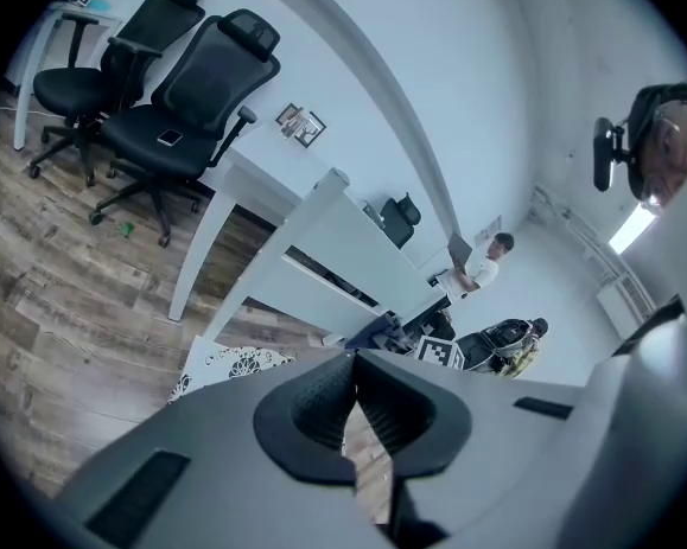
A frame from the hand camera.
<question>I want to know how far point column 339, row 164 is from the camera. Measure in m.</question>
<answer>1.221</answer>
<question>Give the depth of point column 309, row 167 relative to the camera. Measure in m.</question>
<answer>0.639</answer>
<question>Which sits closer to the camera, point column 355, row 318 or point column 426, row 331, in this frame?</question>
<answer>point column 355, row 318</answer>
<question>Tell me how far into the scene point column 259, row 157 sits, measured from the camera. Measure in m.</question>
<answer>0.312</answer>
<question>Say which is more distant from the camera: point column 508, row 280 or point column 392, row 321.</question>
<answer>point column 508, row 280</answer>
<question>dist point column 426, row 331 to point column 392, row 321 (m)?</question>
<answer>2.804</answer>
